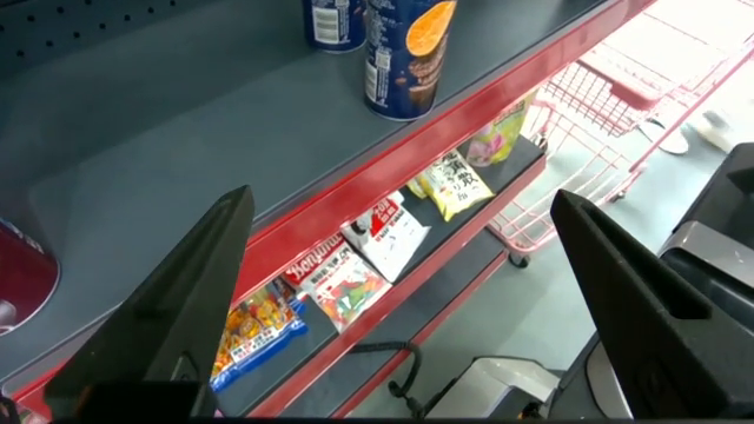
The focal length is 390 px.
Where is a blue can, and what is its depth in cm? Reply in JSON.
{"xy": [409, 22], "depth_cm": 28.4}
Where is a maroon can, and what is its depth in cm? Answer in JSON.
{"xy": [30, 266], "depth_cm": 22.9}
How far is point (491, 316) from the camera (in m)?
1.251
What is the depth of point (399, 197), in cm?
77.9
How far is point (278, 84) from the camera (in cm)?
37.1
